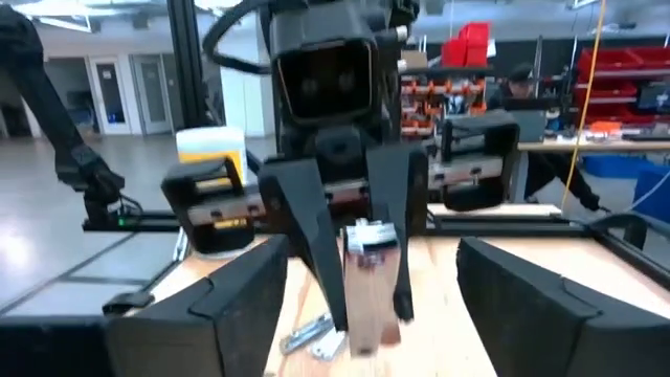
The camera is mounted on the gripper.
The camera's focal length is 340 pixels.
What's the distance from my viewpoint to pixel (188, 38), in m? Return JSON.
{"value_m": 0.575}
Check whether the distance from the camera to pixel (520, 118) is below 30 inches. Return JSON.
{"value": false}
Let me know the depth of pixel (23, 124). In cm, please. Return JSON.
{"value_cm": 483.3}
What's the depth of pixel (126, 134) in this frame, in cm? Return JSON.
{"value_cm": 516.0}
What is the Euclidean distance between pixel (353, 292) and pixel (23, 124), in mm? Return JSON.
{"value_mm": 6618}
